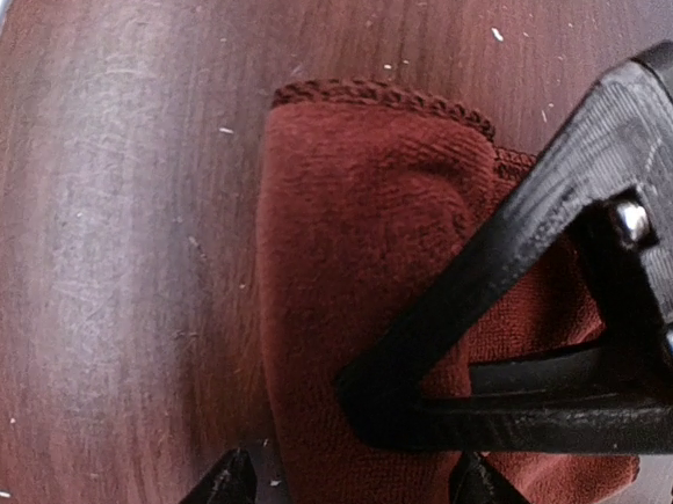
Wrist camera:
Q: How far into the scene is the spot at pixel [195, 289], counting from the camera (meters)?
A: 0.095
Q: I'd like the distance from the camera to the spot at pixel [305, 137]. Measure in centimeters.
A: 7.1
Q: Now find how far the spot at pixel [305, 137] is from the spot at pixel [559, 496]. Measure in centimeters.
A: 16.6
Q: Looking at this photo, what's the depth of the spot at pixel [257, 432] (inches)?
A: 4.0
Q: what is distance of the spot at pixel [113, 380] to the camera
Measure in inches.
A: 3.5
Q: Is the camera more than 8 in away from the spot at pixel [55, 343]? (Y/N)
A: N
